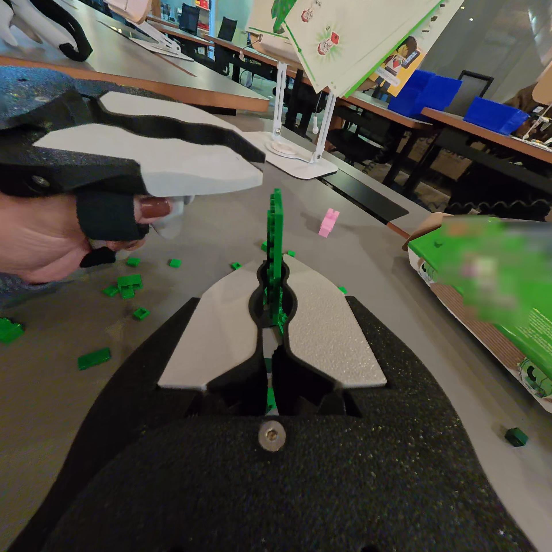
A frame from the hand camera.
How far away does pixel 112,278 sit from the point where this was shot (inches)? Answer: 7.6 inches
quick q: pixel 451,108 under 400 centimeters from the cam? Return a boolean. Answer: True
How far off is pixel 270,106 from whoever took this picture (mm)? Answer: 3608 millimeters
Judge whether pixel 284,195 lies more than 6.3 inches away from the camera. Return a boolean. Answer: True
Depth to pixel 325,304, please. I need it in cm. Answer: 9.1 centimeters
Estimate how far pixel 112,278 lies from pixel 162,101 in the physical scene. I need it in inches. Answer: 5.5 inches
